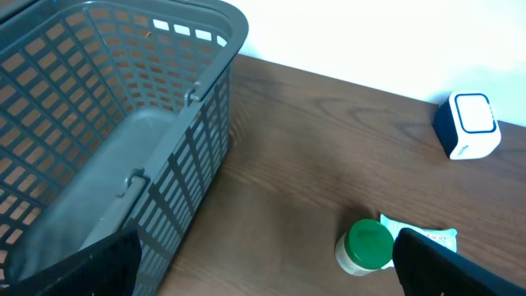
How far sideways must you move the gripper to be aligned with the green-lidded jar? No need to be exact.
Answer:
140 mm right.
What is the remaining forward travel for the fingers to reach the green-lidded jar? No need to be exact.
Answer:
204 mm.
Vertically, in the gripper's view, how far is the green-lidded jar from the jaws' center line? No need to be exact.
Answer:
216 mm down.
